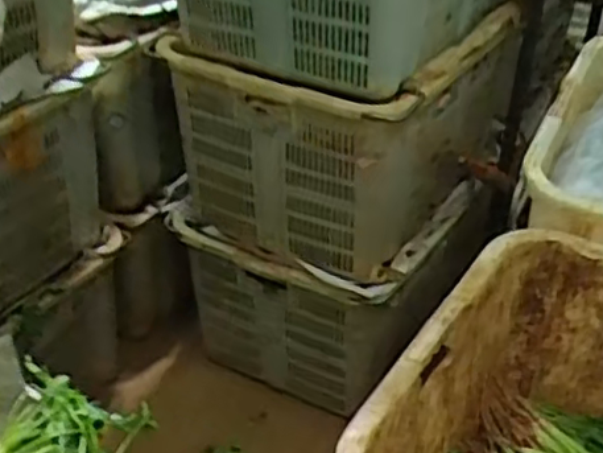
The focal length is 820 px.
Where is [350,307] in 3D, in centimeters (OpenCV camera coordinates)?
(8.7, 14.3, 144.6)

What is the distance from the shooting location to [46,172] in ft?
4.461

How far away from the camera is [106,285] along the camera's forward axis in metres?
1.569

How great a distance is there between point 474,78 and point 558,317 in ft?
2.136

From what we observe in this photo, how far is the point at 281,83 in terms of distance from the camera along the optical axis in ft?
4.237

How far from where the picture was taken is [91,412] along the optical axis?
727 millimetres

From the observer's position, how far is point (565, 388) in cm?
103.8

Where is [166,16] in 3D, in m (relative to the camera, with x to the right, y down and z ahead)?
(-0.236, -0.369, 1.474)

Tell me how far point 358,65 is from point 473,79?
1.181 feet

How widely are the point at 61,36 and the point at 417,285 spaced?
0.733 meters

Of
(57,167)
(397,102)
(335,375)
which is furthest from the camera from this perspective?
(335,375)

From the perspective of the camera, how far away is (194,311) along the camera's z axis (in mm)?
1676

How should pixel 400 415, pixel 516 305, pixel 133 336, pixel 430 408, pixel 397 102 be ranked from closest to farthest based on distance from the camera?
pixel 400 415
pixel 430 408
pixel 516 305
pixel 397 102
pixel 133 336

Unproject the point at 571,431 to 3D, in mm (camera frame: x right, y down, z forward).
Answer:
(345, 261, 1019)

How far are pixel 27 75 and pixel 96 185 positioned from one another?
311mm

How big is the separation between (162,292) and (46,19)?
0.612 meters

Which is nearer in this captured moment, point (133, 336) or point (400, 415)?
point (400, 415)

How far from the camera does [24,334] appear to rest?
4.492 feet

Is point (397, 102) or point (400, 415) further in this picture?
point (397, 102)

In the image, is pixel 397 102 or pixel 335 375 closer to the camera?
pixel 397 102

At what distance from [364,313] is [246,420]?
364 mm

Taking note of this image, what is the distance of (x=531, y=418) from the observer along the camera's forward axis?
3.336 feet

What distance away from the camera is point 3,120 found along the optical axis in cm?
122.8
